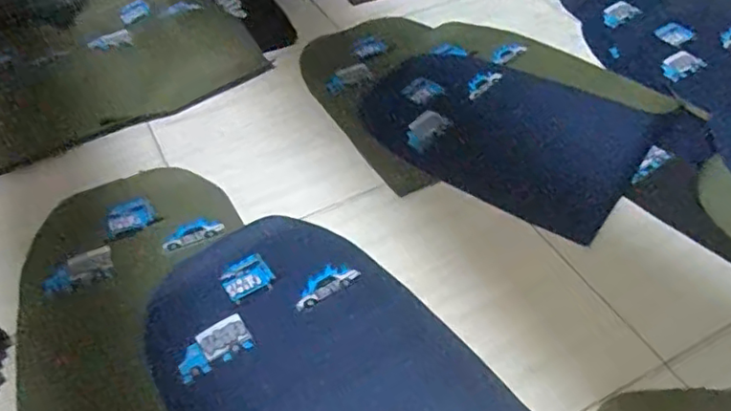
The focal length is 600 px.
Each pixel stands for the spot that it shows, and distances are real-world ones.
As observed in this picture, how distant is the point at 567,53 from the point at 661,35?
7.27 inches

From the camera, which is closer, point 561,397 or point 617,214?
point 561,397

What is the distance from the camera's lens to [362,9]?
1.25m

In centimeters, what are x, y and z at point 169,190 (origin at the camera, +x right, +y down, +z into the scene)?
(-28.6, -2.2, 88.1)

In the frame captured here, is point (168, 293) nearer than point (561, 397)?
No

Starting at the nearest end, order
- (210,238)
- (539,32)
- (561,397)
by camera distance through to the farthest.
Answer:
1. (561,397)
2. (210,238)
3. (539,32)

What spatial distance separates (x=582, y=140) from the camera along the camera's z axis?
920 mm

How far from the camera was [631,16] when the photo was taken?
117.0 cm

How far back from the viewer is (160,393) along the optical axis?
27.14 inches

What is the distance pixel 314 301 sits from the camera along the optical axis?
2.431ft

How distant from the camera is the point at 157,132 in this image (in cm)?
98.3

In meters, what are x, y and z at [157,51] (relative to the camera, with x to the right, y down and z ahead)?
(-0.444, -0.329, 1.286)

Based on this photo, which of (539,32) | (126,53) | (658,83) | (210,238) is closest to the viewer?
(210,238)

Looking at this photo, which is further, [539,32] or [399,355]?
[539,32]

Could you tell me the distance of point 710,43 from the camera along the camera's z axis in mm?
1073

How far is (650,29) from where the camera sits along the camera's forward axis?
3.705 ft

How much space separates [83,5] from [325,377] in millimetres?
1013

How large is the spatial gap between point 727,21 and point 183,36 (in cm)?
106.9

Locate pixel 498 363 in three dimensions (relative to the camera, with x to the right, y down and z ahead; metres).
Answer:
(0.151, 0.179, 0.681)

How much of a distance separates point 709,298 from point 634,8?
693mm

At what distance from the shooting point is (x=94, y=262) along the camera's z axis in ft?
2.69

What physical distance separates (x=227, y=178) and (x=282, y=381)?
336mm

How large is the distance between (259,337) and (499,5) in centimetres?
83.4
